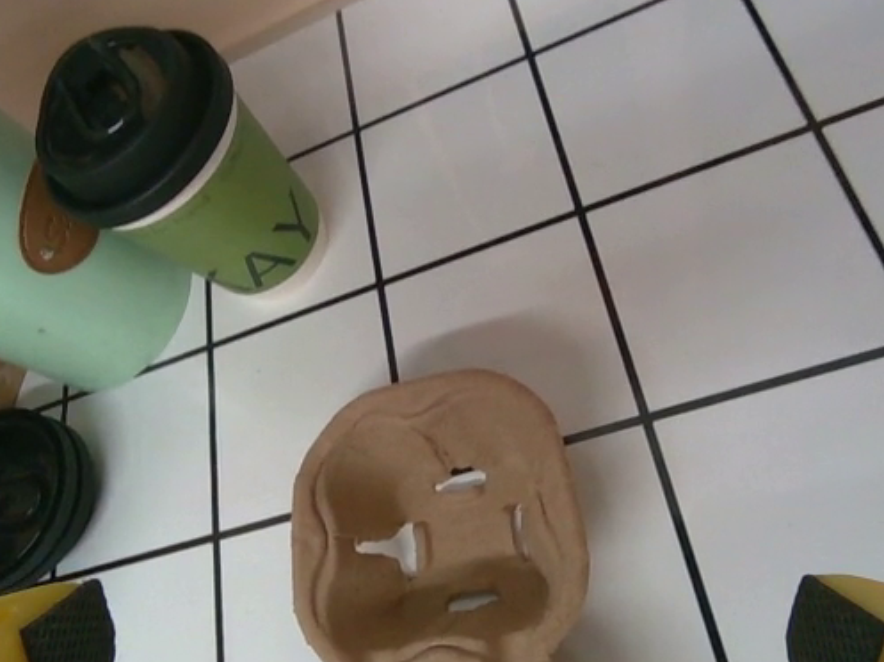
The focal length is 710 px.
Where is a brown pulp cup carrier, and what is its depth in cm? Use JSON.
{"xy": [433, 547], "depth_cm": 28.4}
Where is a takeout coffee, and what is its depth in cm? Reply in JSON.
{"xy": [203, 193], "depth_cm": 27.3}
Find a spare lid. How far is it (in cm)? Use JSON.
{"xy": [0, 497], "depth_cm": 34.7}
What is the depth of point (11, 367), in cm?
40.5
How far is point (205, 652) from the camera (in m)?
0.30
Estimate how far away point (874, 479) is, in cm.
23.5
